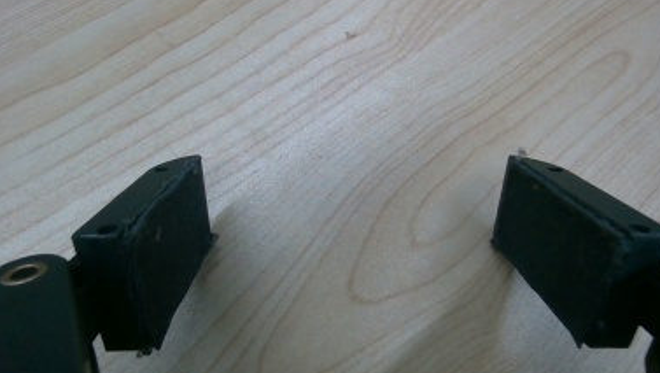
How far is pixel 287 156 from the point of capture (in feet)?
0.384

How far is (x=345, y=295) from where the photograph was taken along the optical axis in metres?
0.103

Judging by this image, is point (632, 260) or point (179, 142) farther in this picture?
point (179, 142)

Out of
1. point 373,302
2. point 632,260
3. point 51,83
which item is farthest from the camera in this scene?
point 51,83

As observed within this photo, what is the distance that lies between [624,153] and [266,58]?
12.0 cm

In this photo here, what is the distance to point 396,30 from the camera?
13.5cm

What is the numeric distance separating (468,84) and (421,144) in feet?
0.091

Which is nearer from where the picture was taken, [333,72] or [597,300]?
[597,300]

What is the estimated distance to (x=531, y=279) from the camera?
0.087 metres

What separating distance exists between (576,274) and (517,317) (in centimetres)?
3.5

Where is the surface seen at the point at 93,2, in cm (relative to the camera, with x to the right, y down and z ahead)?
(-8.7, -6.7, 13.8)

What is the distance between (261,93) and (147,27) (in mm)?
50

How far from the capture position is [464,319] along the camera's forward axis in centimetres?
10.3

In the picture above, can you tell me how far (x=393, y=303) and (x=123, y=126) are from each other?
97 mm

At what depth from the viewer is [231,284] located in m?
0.104

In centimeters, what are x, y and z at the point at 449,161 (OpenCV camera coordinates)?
(3.7, -0.8, 11.8)

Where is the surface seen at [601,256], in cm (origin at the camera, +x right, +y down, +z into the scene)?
(4.9, 1.3, 6.8)

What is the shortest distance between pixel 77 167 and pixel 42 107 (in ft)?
0.085

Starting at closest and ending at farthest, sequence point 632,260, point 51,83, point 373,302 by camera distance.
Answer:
point 632,260
point 373,302
point 51,83

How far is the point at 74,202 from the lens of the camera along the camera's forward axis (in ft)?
0.356

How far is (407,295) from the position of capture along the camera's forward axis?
0.104 m

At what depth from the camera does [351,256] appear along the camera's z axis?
4.21 inches
